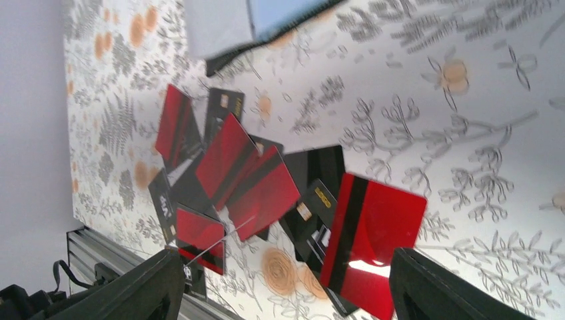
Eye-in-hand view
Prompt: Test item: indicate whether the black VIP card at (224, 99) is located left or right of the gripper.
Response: Left, I think.

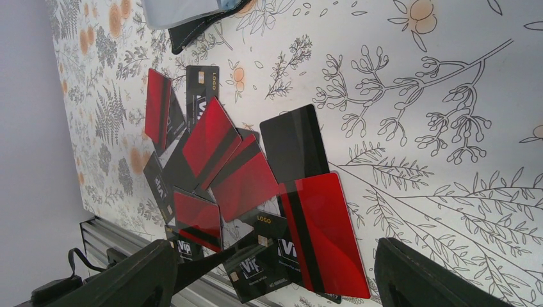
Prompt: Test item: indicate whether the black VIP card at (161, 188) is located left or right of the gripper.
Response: Left, I think.

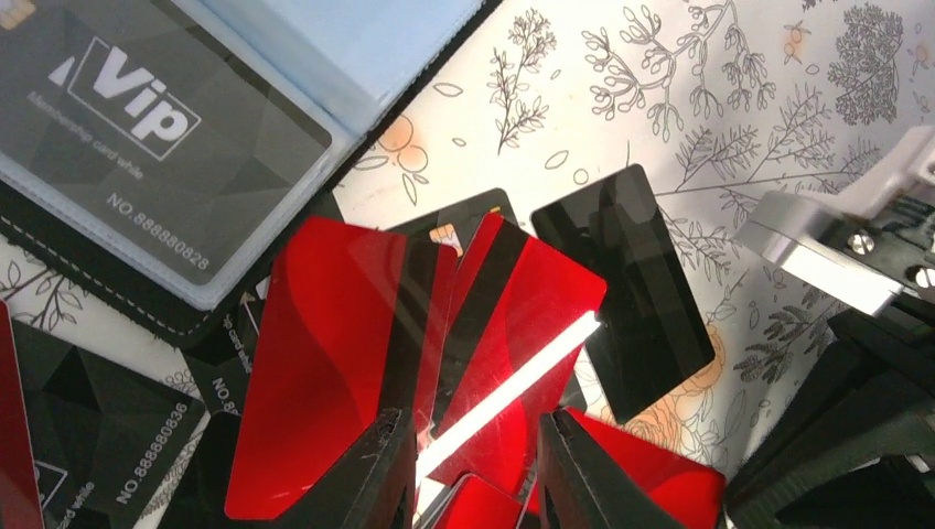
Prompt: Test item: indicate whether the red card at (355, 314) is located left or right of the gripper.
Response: Left, I think.

